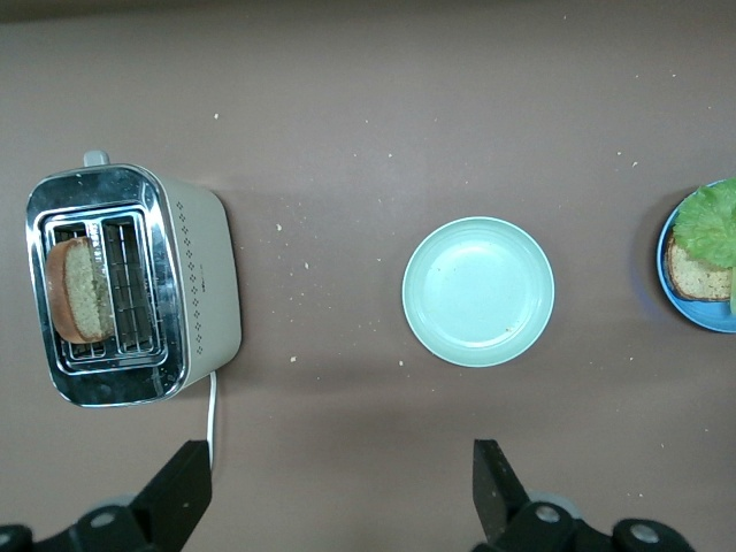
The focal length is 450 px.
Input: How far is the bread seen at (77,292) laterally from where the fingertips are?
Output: In the left-right direction, the bread seen at (77,292) is displaced from the claw by 271 millimeters to the left.
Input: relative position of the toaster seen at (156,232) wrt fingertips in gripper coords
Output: In the tool frame, the toaster is offset from the fingertips by 205 millimeters to the left, 85 millimeters up and 287 millimeters forward.
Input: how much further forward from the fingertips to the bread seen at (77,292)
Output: Depth-wise, along the approach, the bread seen at (77,292) lies in front of the fingers by 260 millimeters.
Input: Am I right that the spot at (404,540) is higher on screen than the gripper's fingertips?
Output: No.
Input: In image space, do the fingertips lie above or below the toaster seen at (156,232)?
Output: In the photo, the fingertips are below the toaster seen at (156,232).
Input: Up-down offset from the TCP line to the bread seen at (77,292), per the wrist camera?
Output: In the tool frame, the up-or-down offset from the tool line to the bread seen at (77,292) is 28 millimeters up.
